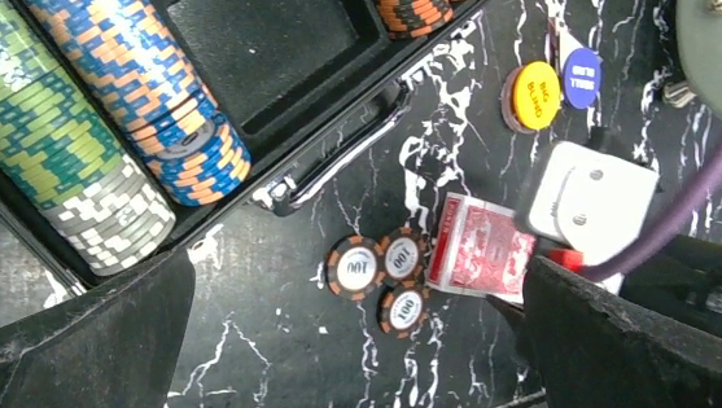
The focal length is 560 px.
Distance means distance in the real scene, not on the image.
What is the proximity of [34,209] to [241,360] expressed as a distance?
14.2 cm

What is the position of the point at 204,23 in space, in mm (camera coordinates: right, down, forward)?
(-74, -85, 262)

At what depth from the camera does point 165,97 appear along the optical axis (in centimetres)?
21.9

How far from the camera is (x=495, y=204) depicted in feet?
1.36

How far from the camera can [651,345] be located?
0.08 meters

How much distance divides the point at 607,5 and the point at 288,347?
1.223ft

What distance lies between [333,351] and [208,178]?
158 mm

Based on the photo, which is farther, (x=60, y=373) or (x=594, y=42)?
(x=594, y=42)

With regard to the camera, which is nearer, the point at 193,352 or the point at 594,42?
the point at 193,352

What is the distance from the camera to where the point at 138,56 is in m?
0.21

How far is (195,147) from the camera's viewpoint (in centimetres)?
23.8

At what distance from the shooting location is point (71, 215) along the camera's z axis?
0.21 metres

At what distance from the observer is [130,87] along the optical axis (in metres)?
0.21

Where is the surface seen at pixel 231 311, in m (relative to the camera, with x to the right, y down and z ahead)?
(-0.070, 0.058, 0.303)

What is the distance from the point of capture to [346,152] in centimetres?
31.8

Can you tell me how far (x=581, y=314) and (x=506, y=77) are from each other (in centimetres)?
31.8

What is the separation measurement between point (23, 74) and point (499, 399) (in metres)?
0.40

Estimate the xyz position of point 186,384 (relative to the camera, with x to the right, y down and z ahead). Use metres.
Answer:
(-0.092, 0.094, 0.294)

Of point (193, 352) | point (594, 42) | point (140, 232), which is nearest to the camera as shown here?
point (140, 232)

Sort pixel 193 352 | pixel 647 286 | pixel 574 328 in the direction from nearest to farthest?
pixel 574 328, pixel 647 286, pixel 193 352

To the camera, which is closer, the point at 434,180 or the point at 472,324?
the point at 434,180

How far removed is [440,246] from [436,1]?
15.9 centimetres

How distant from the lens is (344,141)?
324mm
